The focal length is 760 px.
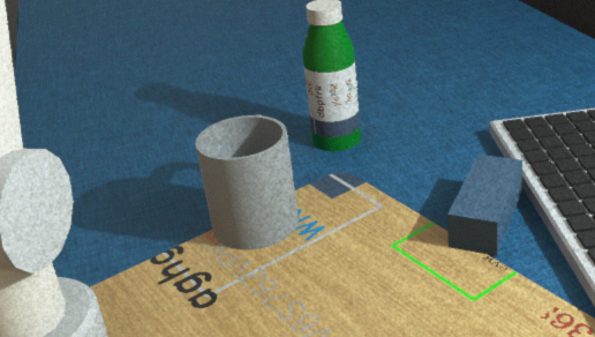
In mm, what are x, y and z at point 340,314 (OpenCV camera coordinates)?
(28, 95, 499)

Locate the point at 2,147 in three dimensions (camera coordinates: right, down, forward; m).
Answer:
(-0.157, -0.012, 0.415)

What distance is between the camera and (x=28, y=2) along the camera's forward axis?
47.14 inches

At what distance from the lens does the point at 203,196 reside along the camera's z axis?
0.648 metres

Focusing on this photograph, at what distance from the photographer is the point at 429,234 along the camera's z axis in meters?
0.562

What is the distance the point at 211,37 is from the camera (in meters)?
0.978

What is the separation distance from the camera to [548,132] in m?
0.637

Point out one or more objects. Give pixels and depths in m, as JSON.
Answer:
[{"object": "bottle", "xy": [330, 79], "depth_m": 0.652}, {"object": "block", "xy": [484, 204], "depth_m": 0.536}]

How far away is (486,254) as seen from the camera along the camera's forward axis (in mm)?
534

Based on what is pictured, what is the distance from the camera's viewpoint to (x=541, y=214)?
55.8 centimetres

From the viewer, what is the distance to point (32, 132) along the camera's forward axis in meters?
0.794
